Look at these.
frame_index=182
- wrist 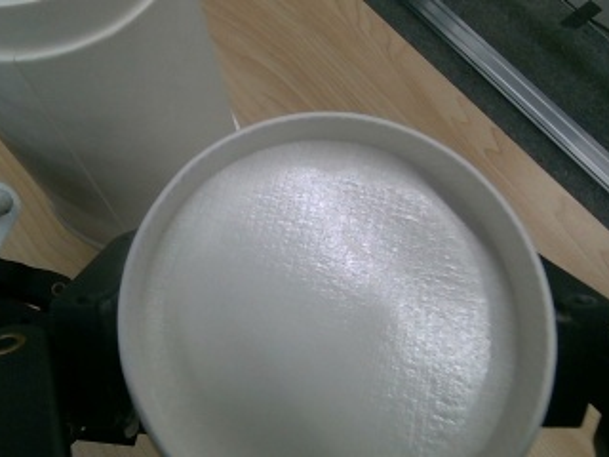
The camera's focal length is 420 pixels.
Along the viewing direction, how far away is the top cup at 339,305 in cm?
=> 7.3
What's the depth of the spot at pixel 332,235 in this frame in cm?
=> 7.7
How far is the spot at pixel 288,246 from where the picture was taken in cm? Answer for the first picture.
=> 7.6
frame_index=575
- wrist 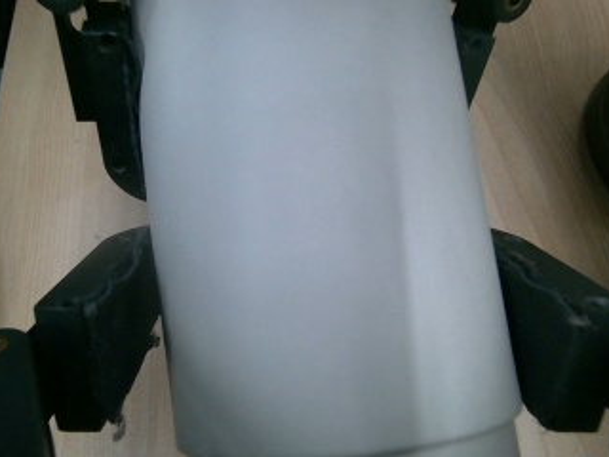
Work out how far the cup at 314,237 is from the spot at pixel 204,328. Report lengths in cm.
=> 2.3
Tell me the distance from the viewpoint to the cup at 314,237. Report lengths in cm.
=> 6.2
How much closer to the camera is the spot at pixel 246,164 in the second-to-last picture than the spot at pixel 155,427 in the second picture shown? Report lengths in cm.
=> 6.8
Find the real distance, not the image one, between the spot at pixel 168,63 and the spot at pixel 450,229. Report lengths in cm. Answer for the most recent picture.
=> 5.3
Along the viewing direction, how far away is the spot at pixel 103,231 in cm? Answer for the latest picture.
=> 17.7
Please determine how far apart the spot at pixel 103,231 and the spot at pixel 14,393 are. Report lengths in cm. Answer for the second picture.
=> 13.7
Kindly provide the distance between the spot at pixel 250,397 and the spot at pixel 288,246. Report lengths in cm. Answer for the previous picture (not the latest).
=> 2.6
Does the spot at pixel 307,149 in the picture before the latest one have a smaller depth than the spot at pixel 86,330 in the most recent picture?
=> no
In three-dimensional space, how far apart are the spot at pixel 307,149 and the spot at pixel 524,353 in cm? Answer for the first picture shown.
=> 5.3
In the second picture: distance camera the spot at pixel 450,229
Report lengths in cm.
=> 6.8
